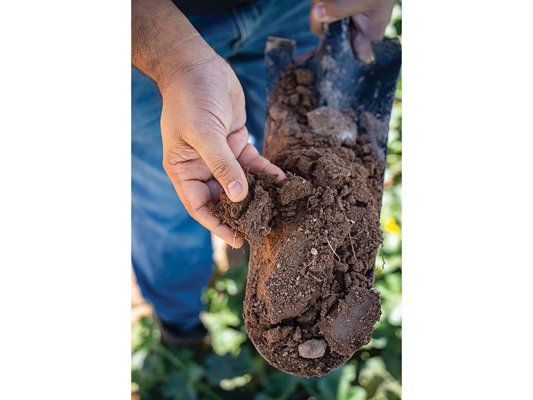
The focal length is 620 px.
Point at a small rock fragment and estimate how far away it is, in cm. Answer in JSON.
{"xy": [332, 124], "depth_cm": 62.9}
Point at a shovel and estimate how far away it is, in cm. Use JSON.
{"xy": [345, 76], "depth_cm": 68.0}
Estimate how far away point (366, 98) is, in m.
0.667
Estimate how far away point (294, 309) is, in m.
0.528
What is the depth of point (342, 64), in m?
0.682
